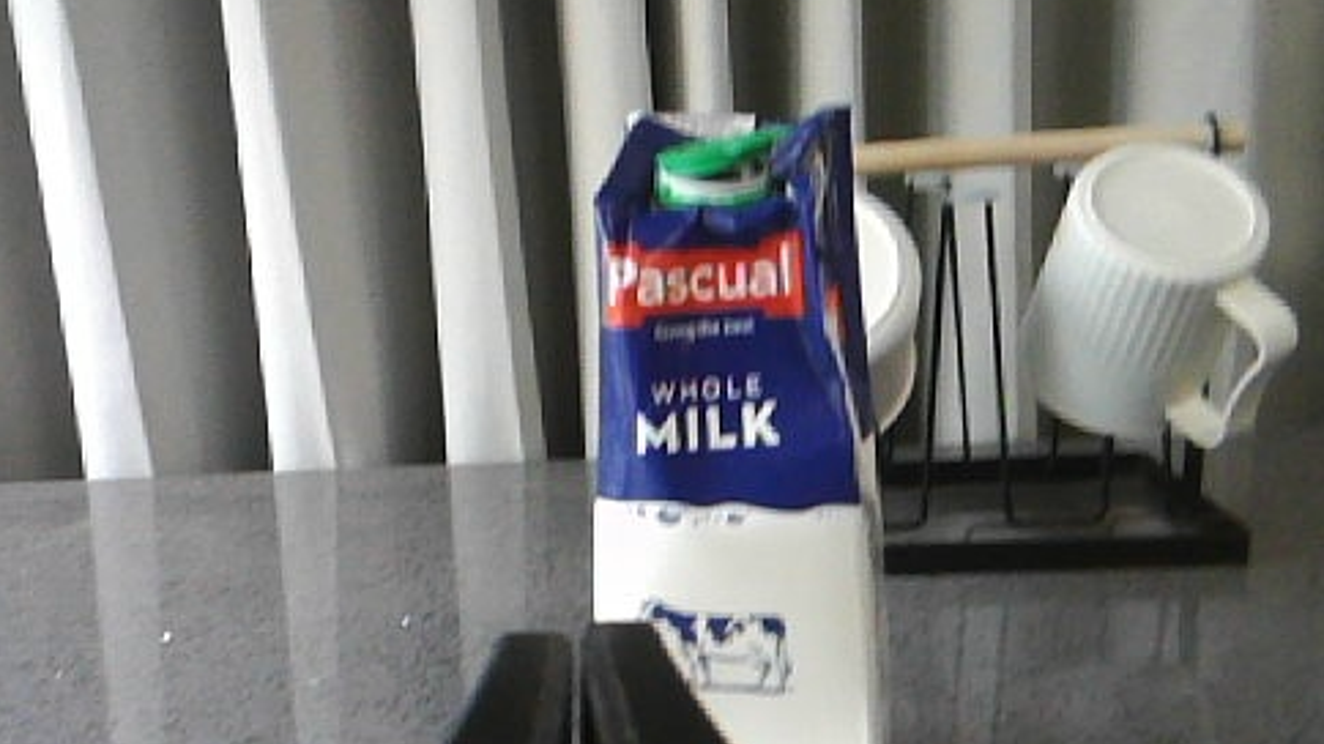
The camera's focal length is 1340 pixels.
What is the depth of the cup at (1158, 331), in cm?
56.3
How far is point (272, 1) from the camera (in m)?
0.748
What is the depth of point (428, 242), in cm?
82.6
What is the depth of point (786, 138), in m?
0.341
